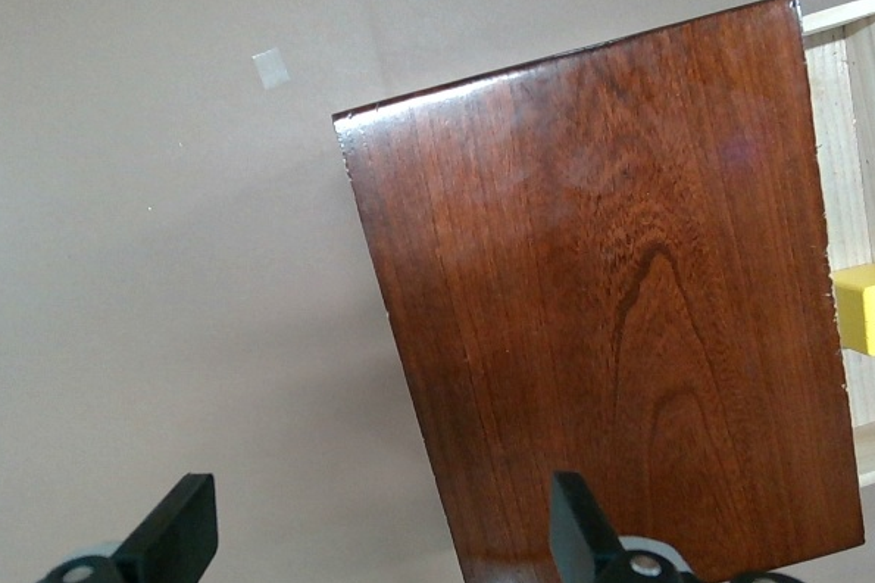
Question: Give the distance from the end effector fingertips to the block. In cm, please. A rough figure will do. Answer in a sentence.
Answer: Distance is 39cm.

